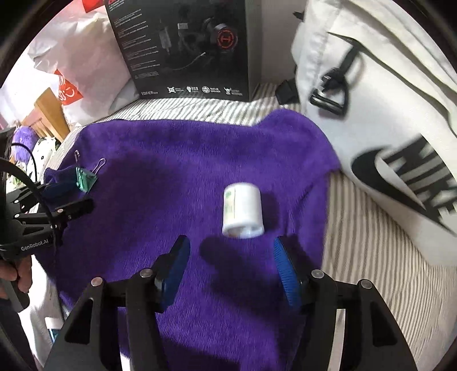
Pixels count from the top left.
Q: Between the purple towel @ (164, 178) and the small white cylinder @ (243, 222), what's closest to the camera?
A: the small white cylinder
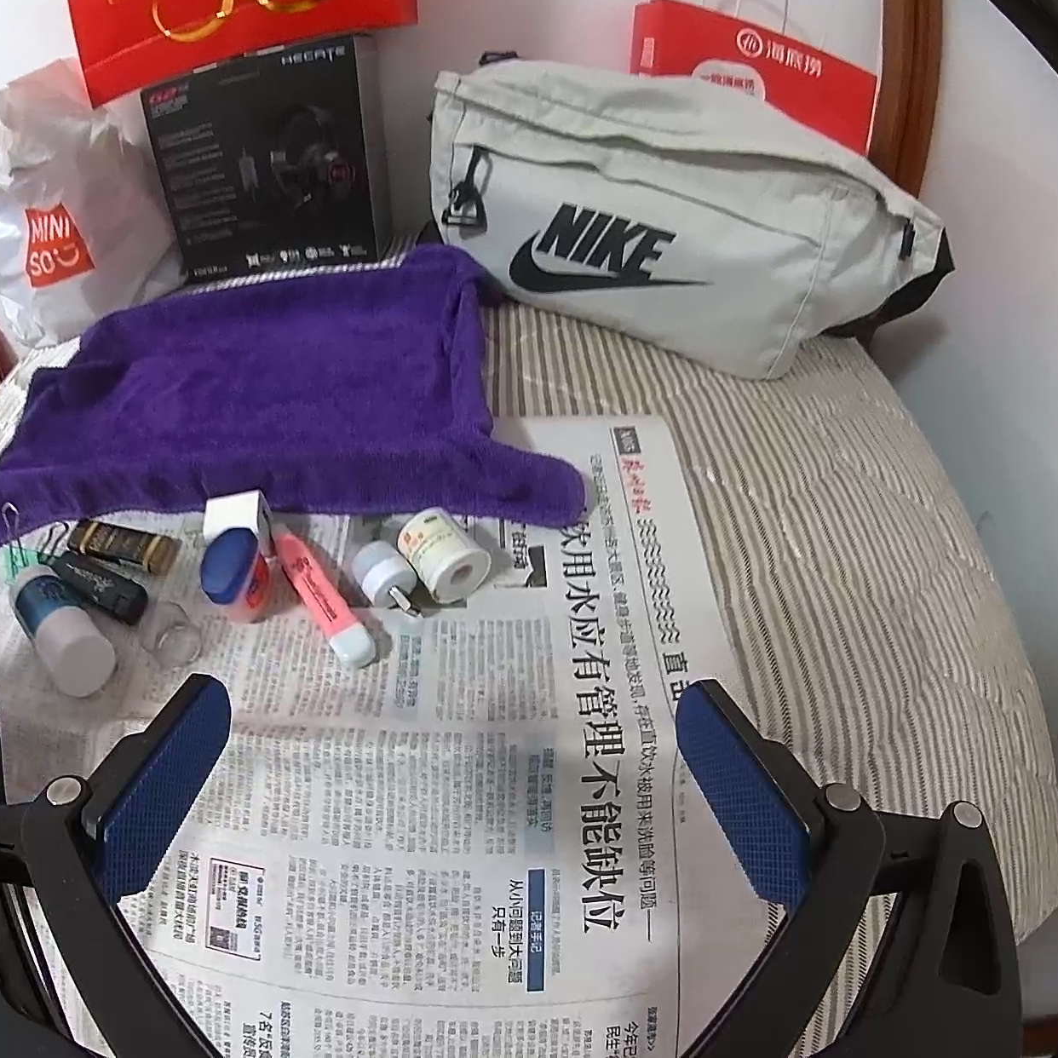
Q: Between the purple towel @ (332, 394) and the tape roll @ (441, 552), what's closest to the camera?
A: the tape roll
